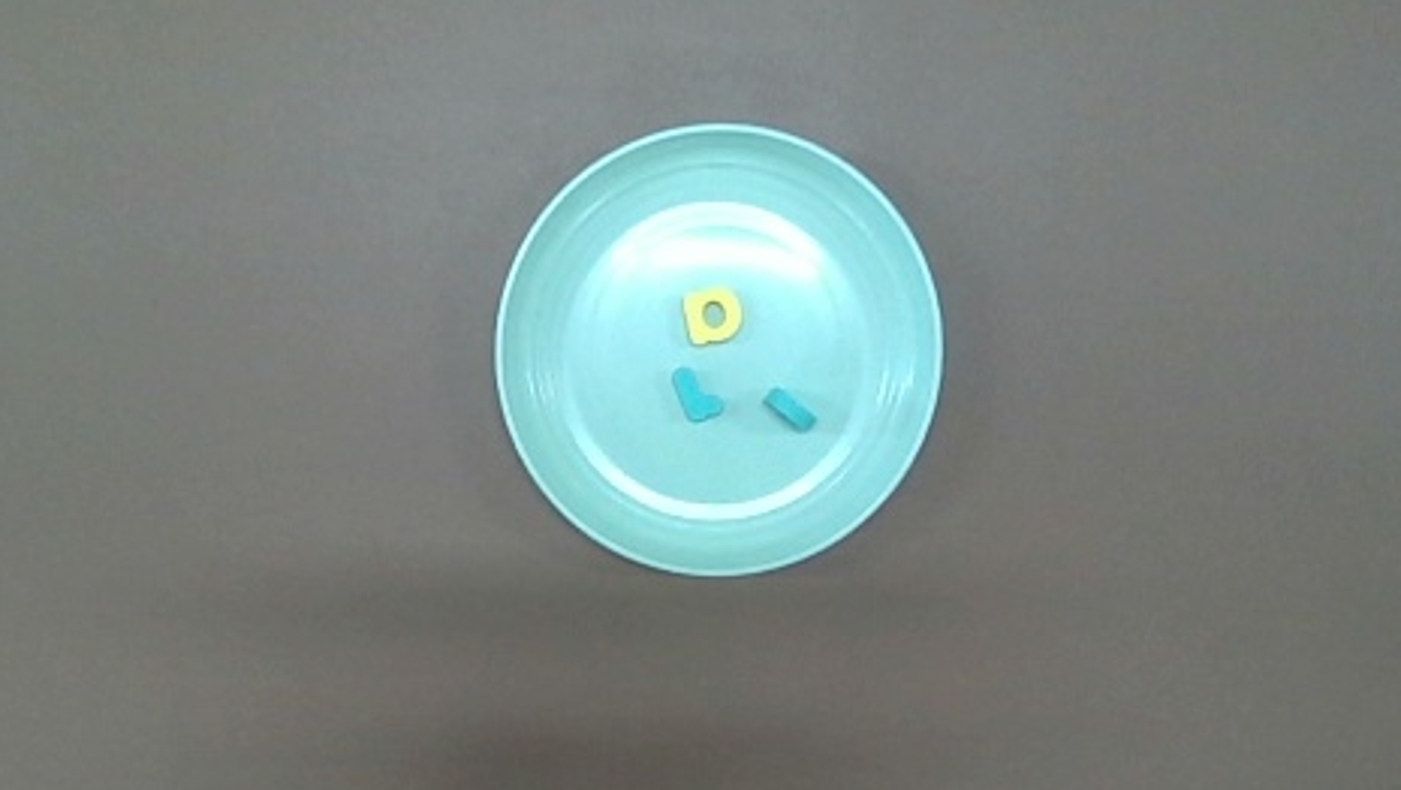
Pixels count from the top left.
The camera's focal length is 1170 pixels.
Find the true width of the pale mint-green round plate at (x=688, y=486). Report lengths in centimeters.

19.8 cm

Report the depth value at the pale mint-green round plate at (x=688, y=486). Report lengths in centimeters.

54.7 cm

